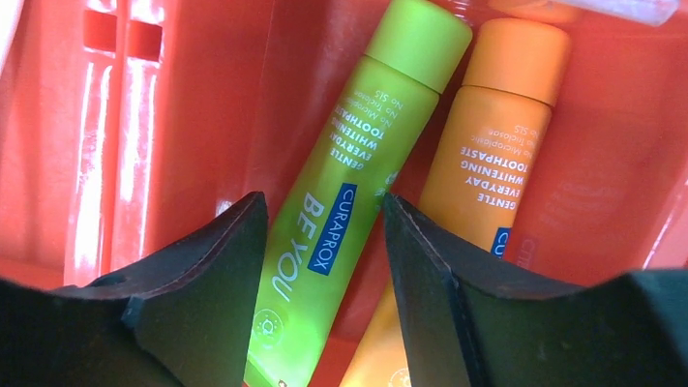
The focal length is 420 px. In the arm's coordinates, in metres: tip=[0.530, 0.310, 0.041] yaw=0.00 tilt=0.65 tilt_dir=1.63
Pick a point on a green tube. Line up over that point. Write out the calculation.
Green tube: pixel (379, 115)
Going straight down, the gripper lands at: (314, 202)
Error right in the picture ≈ 0.023 m
Error up in the picture ≈ 0.034 m
Picture right, in the arm's axes = (cos(yaw), sin(yaw)) = (cos(0.00), sin(0.00)) = (1.000, 0.000)
Picture up, in the arm's axes = (-sin(yaw), cos(yaw)) = (0.000, 1.000)
Move = error right × picture right + error up × picture up = 0.023 × (1.000, 0.000) + 0.034 × (0.000, 1.000) = (0.023, 0.034) m
Goal = tip + move = (0.530, 0.310) + (0.023, 0.034) = (0.553, 0.344) m
Distance to move = √(0.023² + 0.034²) = 0.041 m
Lined up already (within 0.02 m)? 0.041 ≥ 0.02, so no
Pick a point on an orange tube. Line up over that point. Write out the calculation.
Orange tube: pixel (495, 134)
Going straight down, the gripper lands at: (314, 202)
Error right in the picture ≈ 0.055 m
Error up in the picture ≈ 0.029 m
Picture right, in the arm's axes = (cos(yaw), sin(yaw)) = (cos(0.00), sin(0.00)) = (1.000, 0.000)
Picture up, in the arm's axes = (-sin(yaw), cos(yaw)) = (0.000, 1.000)
Move = error right × picture right + error up × picture up = 0.055 × (1.000, 0.000) + 0.029 × (0.000, 1.000) = (0.055, 0.029) m
Goal = tip + move = (0.530, 0.310) + (0.055, 0.029) = (0.585, 0.339) m
Distance to move = √(0.055² + 0.029²) = 0.062 m
Lined up already (within 0.02 m)? 0.062 ≥ 0.02, so no
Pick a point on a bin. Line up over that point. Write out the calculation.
Bin: pixel (215, 69)
Going straight down, the gripper lands at: (314, 202)
Error right in the picture ≈ -0.025 m
Error up in the picture ≈ 0.048 m
Picture right, in the arm's axes = (cos(yaw), sin(yaw)) = (cos(0.00), sin(0.00)) = (1.000, 0.000)
Picture up, in the arm's axes = (-sin(yaw), cos(yaw)) = (0.000, 1.000)
Move = error right × picture right + error up × picture up = -0.025 × (1.000, 0.000) + 0.048 × (0.000, 1.000) = (-0.025, 0.048) m
Goal = tip + move = (0.530, 0.310) + (-0.025, 0.048) = (0.505, 0.358) m
Distance to move = √((-0.025)² + 0.048²) = 0.054 m
Lined up already (within 0.02 m)? 0.054 ≥ 0.02, so no
